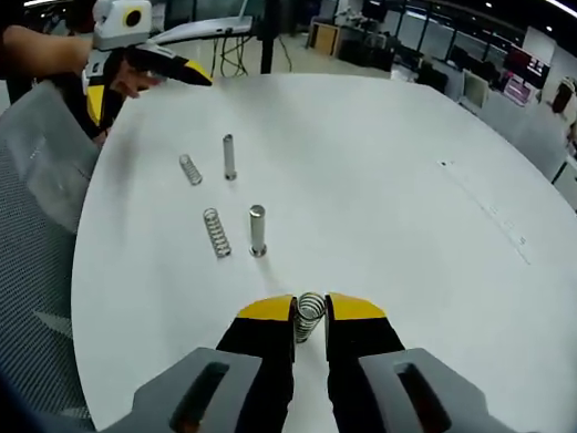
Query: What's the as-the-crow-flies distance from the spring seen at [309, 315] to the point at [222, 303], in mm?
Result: about 95 mm
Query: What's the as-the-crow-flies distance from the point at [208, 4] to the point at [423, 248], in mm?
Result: about 5746 mm
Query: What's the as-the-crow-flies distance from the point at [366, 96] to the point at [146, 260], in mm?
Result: about 626 mm
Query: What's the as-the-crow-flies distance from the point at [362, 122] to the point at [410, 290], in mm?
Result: about 359 mm
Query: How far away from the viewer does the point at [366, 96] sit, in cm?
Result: about 55.9 cm
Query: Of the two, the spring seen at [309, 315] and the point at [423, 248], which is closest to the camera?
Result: the spring seen at [309, 315]
